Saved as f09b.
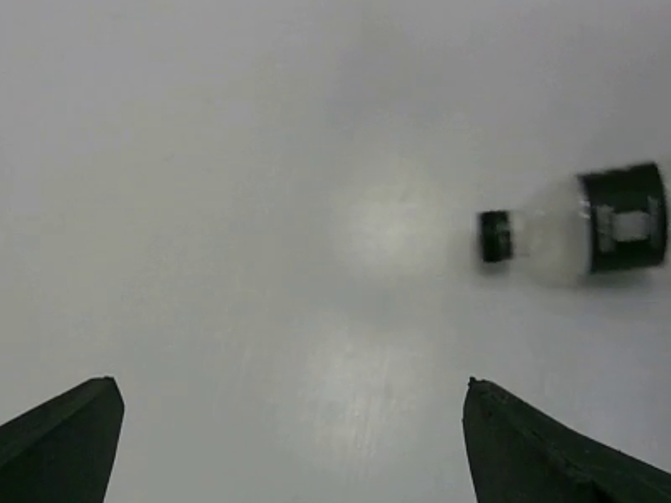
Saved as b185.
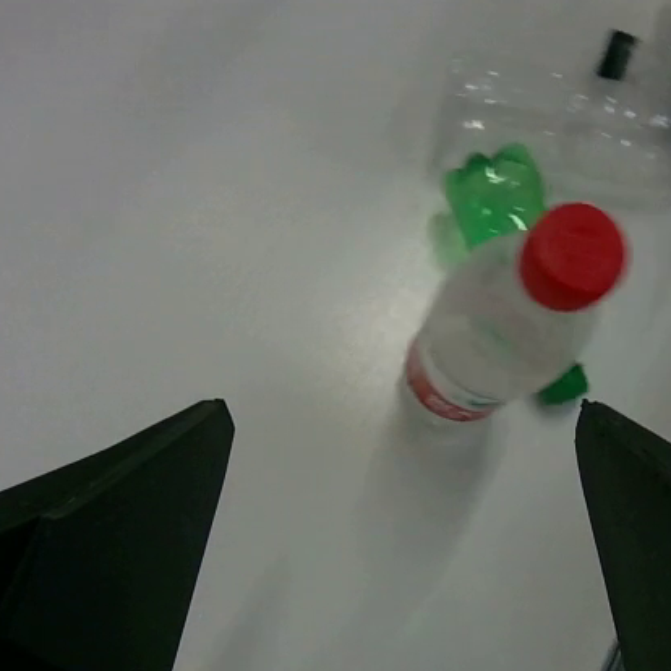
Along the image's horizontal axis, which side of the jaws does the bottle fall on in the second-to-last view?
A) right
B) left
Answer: A) right
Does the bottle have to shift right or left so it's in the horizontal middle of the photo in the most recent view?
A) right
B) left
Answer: B) left
